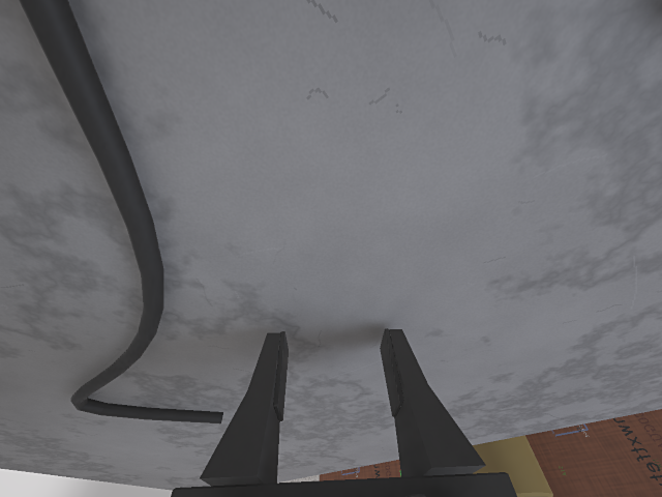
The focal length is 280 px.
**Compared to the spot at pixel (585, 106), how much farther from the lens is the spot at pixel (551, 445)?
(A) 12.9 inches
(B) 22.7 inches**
A

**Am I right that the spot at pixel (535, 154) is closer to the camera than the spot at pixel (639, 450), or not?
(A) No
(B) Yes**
B

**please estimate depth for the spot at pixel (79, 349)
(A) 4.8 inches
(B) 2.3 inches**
A

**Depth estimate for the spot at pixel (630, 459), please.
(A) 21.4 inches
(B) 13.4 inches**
B

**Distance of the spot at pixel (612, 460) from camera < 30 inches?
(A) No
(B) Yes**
B

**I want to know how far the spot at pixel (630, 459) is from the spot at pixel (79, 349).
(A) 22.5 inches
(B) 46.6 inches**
A

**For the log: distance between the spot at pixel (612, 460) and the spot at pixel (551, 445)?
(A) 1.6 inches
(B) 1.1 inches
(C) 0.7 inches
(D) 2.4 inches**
D

